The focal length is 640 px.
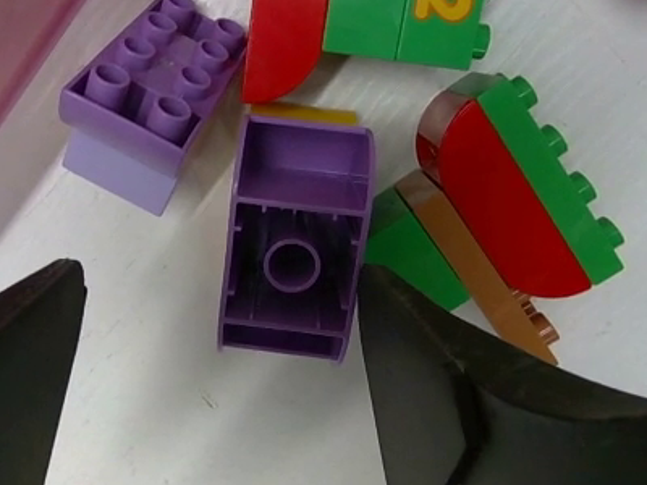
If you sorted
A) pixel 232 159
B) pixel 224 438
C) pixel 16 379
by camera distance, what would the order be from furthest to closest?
pixel 224 438
pixel 232 159
pixel 16 379

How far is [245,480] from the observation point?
238 mm

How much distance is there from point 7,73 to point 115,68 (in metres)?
0.058

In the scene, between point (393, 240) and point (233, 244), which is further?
point (393, 240)

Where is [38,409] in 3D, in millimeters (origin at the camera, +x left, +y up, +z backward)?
(54, -32, -116)

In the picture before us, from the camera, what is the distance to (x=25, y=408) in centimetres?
10.9

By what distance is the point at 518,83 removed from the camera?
0.174 metres

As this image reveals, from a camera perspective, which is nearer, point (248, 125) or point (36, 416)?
point (36, 416)

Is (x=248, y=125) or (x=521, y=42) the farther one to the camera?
(x=521, y=42)

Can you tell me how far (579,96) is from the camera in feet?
0.662

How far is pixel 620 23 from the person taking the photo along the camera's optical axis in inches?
7.71

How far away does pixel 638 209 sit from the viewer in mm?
214

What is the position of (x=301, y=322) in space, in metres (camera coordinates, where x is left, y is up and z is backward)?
(0.006, -0.019, -0.154)

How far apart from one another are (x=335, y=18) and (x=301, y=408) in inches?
5.33

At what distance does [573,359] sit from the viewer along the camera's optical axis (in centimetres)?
22.9

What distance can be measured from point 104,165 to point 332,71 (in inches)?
2.96

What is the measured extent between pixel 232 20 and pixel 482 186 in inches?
3.37

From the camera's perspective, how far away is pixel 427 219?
17.9cm

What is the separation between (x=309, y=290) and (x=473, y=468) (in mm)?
83

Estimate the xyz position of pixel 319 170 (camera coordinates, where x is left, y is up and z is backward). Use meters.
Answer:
(0.001, 0.019, -0.164)

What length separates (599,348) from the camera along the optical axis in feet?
0.750

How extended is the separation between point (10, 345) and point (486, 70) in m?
0.156

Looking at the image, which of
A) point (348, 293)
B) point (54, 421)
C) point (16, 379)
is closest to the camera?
point (16, 379)
